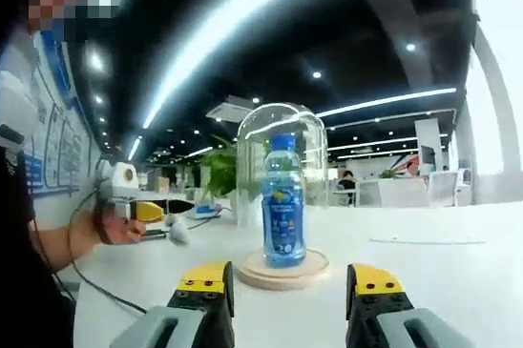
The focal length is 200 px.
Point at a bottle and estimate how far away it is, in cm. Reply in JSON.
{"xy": [282, 186], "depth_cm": 29.4}
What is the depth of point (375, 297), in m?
0.068
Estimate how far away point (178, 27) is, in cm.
179.8
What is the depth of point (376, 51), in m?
2.436
